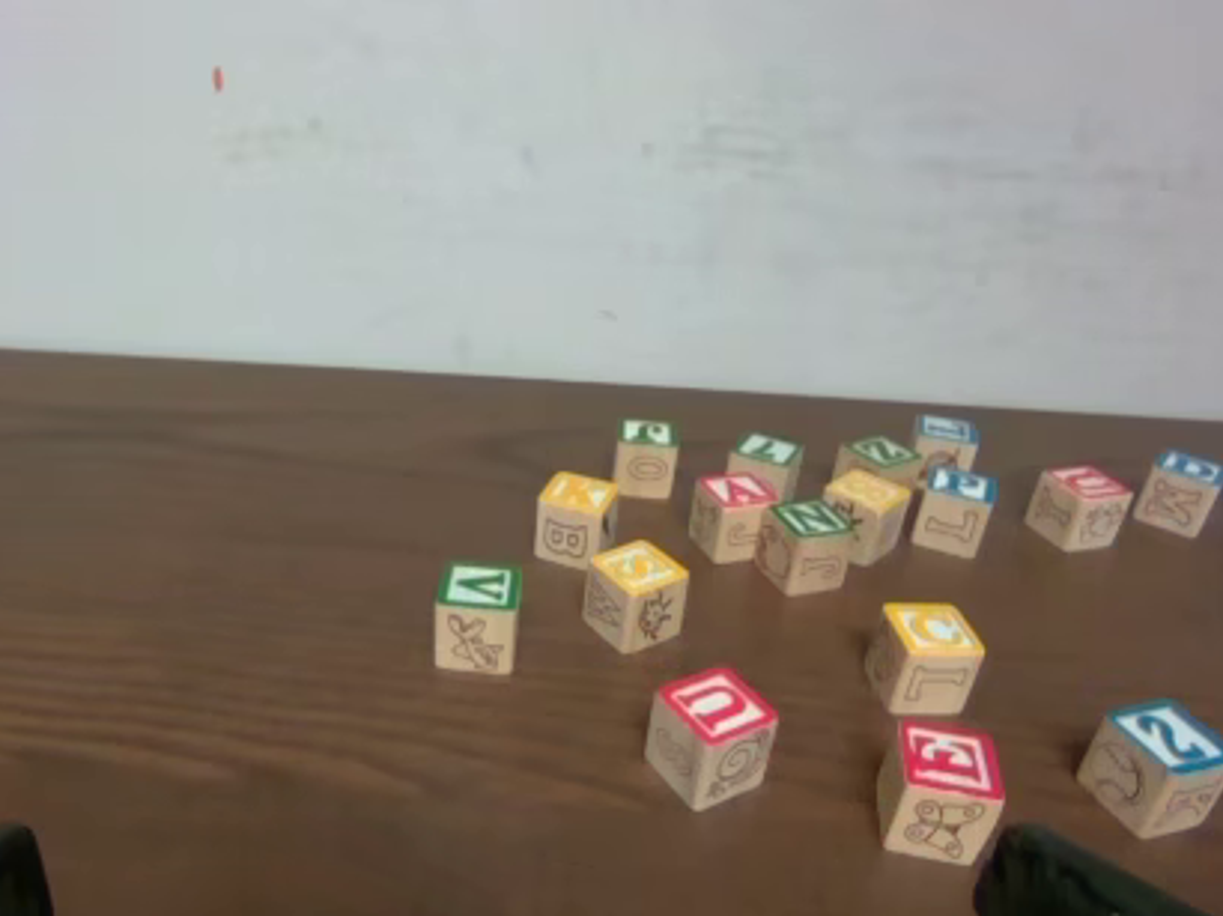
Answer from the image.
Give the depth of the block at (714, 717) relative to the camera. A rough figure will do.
315 millimetres
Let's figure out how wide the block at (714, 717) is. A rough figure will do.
46 millimetres
